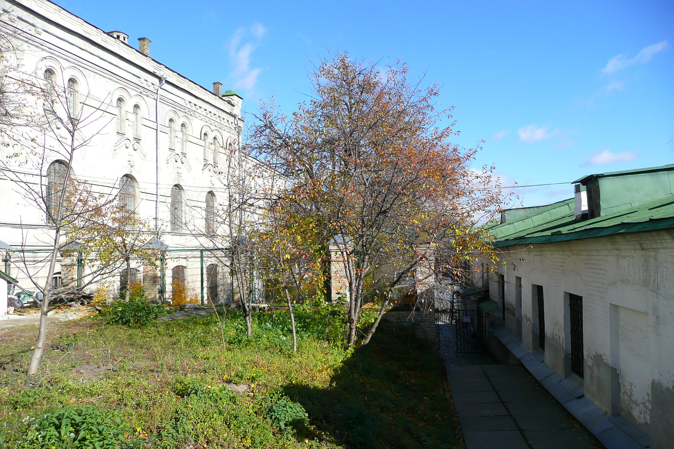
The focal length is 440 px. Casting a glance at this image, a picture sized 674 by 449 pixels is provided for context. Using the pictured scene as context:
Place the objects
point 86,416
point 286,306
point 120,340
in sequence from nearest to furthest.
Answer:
point 86,416, point 120,340, point 286,306

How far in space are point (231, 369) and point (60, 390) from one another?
8.39ft

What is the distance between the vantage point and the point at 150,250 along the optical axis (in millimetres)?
14797

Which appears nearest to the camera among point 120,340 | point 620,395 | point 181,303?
point 620,395

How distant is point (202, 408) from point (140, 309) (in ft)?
19.7

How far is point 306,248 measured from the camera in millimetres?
9500

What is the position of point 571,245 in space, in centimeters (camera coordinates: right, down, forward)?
(438, 40, 831)

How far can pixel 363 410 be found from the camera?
6.81 meters

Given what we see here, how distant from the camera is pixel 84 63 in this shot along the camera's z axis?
17156mm

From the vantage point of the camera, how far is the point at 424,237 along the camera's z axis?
10.1 m

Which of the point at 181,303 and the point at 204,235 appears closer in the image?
the point at 204,235

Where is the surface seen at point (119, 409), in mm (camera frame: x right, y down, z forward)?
(-2551, 2165, 5211)

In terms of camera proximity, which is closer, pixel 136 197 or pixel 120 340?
pixel 120 340

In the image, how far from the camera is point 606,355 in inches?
277

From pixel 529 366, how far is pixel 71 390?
949cm

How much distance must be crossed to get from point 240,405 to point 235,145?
6.73 m

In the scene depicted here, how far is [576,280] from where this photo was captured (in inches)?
322

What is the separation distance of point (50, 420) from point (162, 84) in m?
19.6

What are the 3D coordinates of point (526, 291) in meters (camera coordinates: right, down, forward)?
(5.12, 1.81, 12.02)

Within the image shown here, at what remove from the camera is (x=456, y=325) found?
1772 cm

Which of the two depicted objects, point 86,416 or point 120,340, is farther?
point 120,340

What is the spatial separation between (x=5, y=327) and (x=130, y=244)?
131 inches

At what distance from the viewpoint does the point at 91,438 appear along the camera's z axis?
4352 mm
